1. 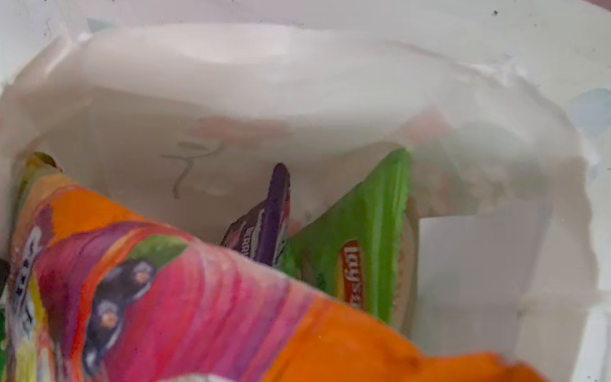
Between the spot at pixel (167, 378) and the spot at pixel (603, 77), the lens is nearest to the spot at pixel (167, 378).
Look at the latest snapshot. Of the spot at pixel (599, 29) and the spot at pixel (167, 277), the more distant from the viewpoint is the spot at pixel (599, 29).
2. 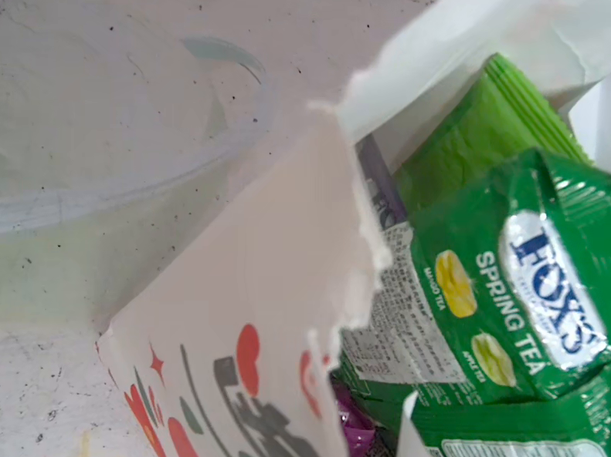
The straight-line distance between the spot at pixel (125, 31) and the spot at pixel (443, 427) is 0.309 m.
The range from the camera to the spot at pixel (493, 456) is 0.147 m.
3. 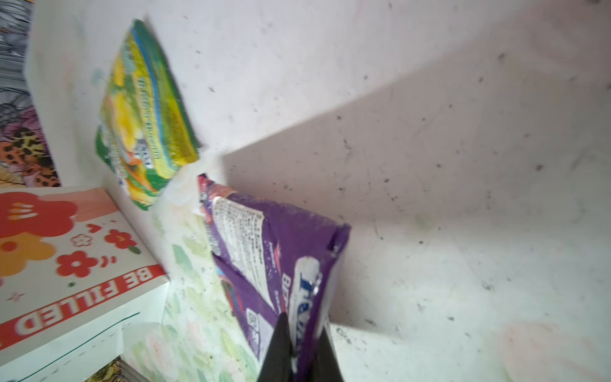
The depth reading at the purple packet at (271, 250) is 0.097 m.
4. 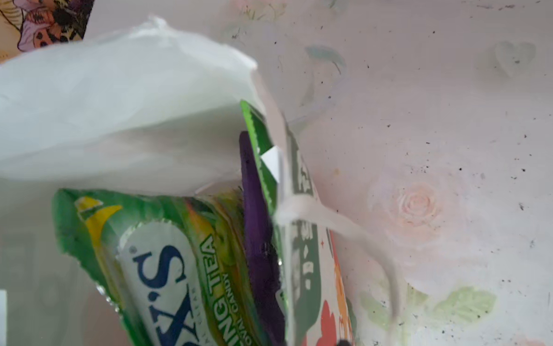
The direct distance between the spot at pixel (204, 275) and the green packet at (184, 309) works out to 0.013 m.
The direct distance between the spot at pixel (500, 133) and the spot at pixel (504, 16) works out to 0.109 m.
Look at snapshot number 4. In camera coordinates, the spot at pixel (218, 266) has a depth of 0.128 m.
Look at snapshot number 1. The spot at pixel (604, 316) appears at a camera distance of 0.464 m.
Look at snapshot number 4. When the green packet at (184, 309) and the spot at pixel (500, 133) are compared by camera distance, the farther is the spot at pixel (500, 133).
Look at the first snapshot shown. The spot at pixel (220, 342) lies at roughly 0.069 m from the camera.
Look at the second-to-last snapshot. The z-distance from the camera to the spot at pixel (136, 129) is 0.196 m.
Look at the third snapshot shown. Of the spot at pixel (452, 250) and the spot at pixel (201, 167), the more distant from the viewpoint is the spot at pixel (201, 167).
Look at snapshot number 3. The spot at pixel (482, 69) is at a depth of 0.089 m.
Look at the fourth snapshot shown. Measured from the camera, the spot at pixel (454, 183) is 0.276 m away.
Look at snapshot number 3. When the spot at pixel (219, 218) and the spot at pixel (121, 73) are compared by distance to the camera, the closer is the spot at pixel (219, 218).
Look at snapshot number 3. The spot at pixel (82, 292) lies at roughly 0.235 m from the camera.
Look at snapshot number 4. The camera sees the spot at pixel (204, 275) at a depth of 0.121 m.
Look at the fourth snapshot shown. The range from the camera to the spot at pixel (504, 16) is 0.280 m.
